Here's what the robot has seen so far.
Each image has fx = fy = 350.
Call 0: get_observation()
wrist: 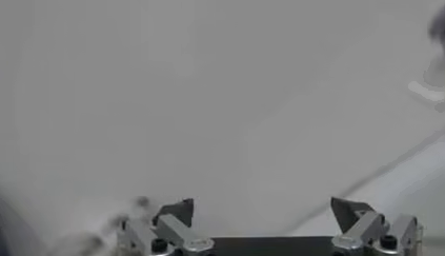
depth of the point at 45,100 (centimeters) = 71
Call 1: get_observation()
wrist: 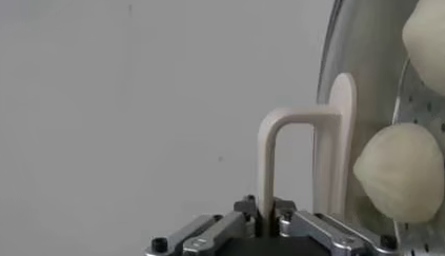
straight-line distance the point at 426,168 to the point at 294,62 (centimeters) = 31
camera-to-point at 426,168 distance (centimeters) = 22
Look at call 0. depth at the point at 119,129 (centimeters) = 70
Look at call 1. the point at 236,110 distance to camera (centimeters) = 53
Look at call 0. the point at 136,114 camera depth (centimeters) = 68
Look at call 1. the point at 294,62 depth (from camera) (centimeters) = 51
